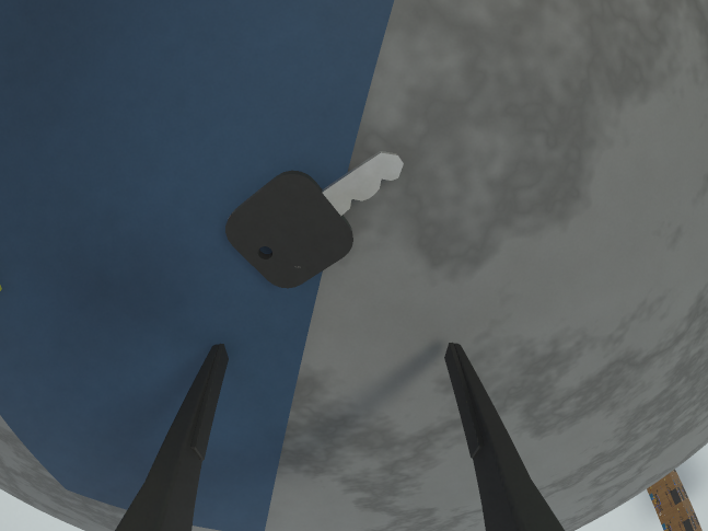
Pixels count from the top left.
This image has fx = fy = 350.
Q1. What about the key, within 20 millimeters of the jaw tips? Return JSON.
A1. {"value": false}

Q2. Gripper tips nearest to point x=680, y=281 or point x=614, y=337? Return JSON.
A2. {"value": "point x=614, y=337"}

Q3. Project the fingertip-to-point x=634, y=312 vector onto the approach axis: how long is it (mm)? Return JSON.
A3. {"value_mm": 7}

